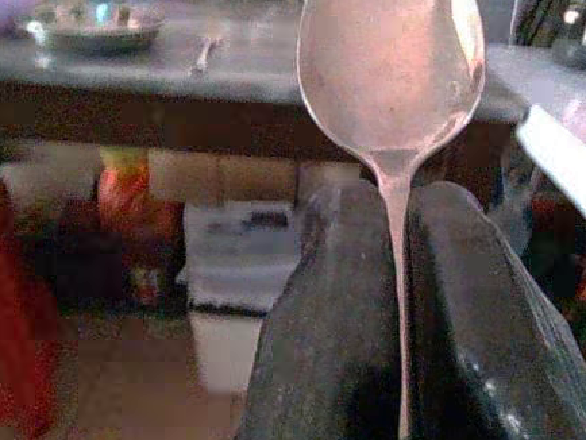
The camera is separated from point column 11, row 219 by 96.7 centimetres.
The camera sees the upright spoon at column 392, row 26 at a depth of 11.3 centimetres.
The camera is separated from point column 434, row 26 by 11.2 centimetres.
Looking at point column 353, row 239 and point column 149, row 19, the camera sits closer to point column 353, row 239.
